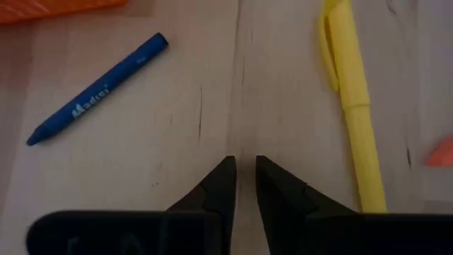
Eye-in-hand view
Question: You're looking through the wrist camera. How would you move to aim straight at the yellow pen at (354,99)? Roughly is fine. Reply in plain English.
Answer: To aim the arm at the yellow pen at (354,99), jog it 4 cm to the right and 3 cm up.

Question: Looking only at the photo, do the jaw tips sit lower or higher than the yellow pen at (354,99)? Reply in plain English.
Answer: The jaw tips are lower in the photo.

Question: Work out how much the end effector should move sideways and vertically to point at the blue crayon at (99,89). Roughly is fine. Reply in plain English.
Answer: The alignment correction needed for the blue crayon at (99,89) in the end effector's frame is 7 cm to the left and 4 cm up.

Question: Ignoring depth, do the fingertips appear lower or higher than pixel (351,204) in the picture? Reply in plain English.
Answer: In the picture, the fingertips appear higher than pixel (351,204).

